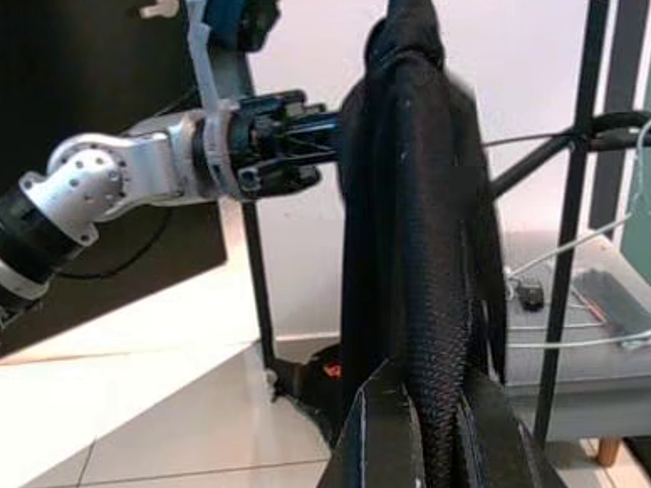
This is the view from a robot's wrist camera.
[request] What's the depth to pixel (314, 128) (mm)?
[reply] approximately 447 mm
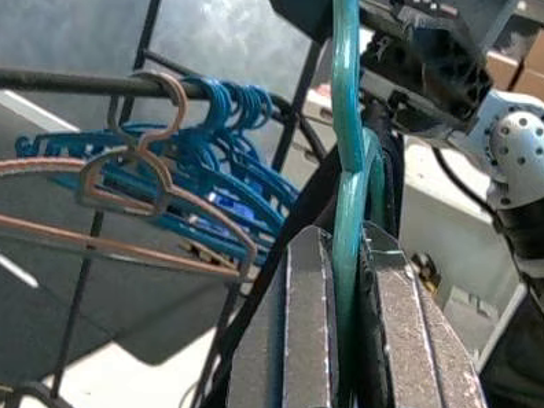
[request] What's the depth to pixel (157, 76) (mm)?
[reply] approximately 398 mm
